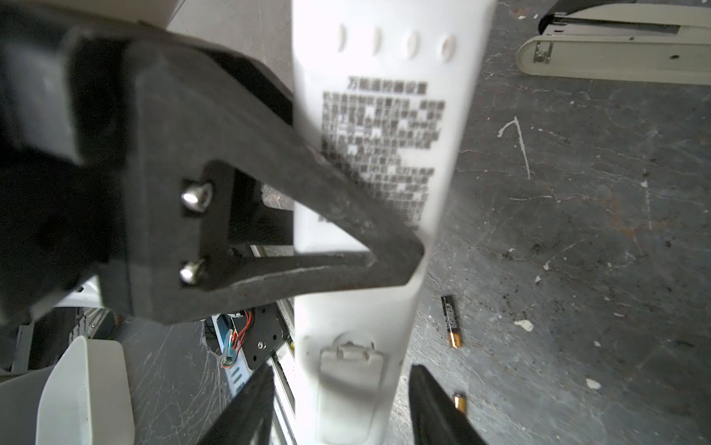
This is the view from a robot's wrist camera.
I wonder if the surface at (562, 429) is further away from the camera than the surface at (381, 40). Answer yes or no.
yes

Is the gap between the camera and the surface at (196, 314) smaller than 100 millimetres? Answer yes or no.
yes

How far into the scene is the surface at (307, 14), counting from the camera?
61 millimetres

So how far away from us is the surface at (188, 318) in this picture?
74 millimetres

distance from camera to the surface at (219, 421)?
61 millimetres

